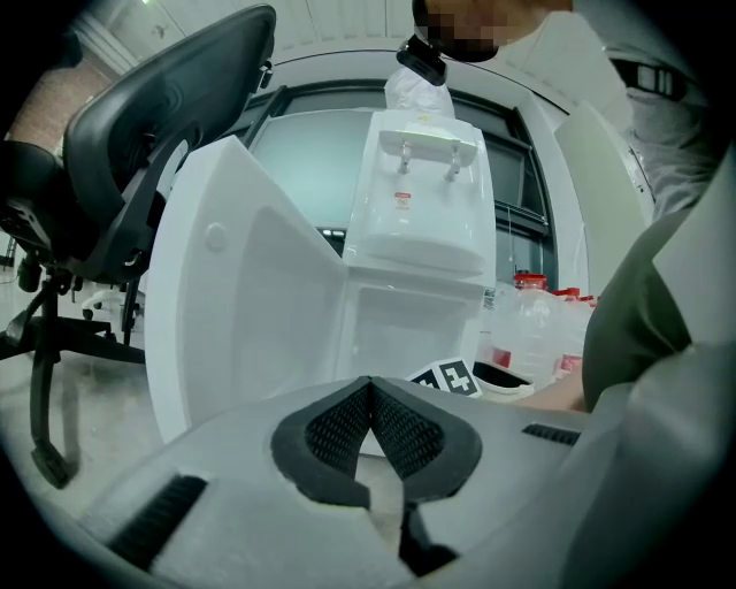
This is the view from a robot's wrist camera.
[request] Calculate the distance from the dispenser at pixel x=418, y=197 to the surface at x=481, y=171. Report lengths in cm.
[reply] Straight line: 17.1 cm.
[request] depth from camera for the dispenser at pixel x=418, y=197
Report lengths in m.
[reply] The depth is 0.344 m.
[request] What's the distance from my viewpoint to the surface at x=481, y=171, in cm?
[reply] Maybe 31.2 cm.
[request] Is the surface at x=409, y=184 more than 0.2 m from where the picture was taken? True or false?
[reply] True.
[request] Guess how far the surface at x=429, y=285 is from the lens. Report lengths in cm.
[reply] Somewhere near 33.3 cm.
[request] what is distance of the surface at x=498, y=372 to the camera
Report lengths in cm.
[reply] I'd say 43.4 cm.
